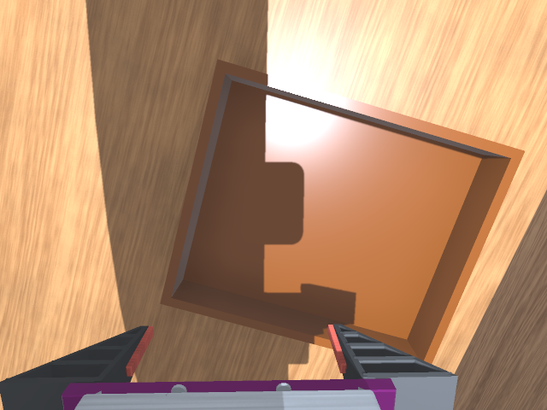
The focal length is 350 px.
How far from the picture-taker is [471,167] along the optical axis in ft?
0.982

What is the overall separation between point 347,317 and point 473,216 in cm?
14.4

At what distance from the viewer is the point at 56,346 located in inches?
13.62

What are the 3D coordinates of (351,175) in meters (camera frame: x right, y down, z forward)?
(0.068, -0.026, 0.302)

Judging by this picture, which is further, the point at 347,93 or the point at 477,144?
the point at 347,93

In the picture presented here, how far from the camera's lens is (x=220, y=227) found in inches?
12.36

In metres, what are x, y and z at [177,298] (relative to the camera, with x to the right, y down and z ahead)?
(-0.081, 0.079, 0.292)

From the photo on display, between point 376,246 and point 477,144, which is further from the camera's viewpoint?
point 376,246

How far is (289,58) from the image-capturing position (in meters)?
0.285

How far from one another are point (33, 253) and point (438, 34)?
1.327 feet

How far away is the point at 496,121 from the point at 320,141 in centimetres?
15.0

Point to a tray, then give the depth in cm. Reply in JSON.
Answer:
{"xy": [331, 214], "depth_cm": 31.0}

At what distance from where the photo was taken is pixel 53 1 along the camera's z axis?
0.914 ft

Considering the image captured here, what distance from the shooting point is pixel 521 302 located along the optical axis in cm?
127.1

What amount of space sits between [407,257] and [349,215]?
0.222ft

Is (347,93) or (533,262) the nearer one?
(347,93)

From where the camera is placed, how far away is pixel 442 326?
292mm

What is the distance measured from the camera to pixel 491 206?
0.883ft
